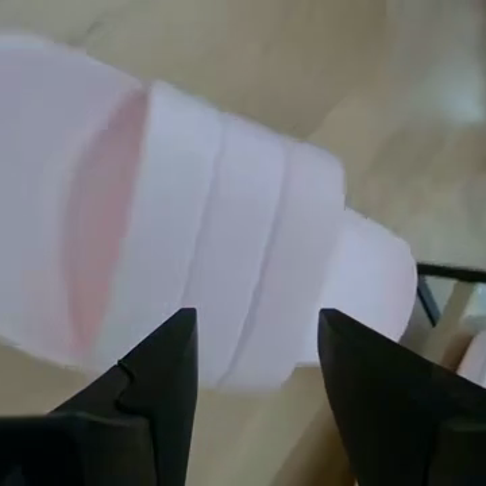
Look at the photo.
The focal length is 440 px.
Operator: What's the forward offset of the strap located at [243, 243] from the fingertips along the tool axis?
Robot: 3.4 centimeters
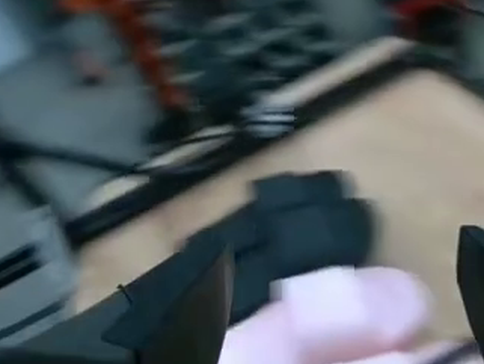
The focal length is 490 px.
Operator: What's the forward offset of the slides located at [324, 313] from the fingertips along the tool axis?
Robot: 26.2 centimeters
